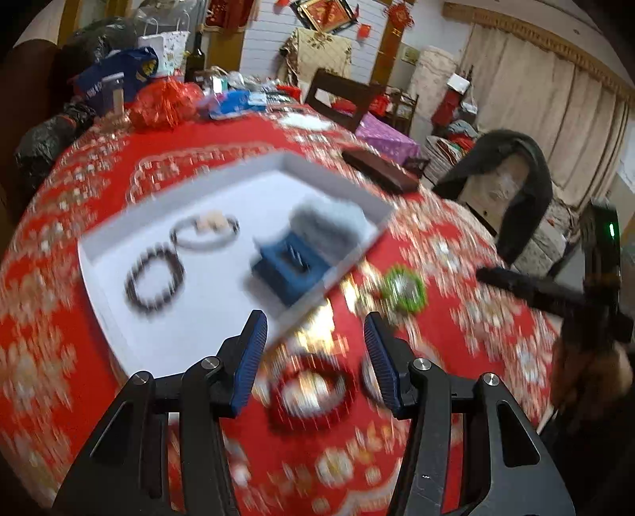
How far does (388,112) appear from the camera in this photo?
278.6cm

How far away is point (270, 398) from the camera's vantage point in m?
0.159

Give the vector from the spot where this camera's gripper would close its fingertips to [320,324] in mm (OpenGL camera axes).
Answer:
(6, -22, -82)

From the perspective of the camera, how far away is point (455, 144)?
2.322 metres

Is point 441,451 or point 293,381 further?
point 293,381

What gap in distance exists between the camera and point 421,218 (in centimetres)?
38.0

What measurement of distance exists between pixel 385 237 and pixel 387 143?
6.465 ft

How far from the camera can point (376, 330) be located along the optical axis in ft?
0.327

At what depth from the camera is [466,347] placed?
0.719ft

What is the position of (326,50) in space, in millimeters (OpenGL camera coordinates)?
(139, 2413, -2040)

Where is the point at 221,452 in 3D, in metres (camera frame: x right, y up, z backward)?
(-0.024, -0.049, -0.045)

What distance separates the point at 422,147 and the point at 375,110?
86.9 centimetres

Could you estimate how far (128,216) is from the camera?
21.3cm

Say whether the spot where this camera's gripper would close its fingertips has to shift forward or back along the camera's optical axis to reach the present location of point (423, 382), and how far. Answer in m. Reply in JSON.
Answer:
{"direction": "back", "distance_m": 0.064}

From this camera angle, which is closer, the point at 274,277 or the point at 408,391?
the point at 408,391

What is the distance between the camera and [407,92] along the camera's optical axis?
2743mm

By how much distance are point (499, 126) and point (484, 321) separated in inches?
134.72

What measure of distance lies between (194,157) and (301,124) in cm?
35.0

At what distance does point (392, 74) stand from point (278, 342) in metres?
3.878

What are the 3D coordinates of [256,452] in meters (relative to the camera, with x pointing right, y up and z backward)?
(-0.040, -0.133, -0.128)

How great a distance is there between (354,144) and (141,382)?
0.635m

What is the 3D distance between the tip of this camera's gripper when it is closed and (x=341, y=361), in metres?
0.082

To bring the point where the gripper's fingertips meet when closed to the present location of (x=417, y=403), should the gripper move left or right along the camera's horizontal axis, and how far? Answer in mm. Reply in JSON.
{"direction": "right", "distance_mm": 32}

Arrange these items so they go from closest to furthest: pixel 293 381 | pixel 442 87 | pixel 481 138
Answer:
pixel 293 381 < pixel 481 138 < pixel 442 87

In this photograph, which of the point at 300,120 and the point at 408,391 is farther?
the point at 300,120

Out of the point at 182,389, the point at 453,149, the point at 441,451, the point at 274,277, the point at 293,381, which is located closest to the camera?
the point at 441,451

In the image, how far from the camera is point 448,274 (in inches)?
11.65
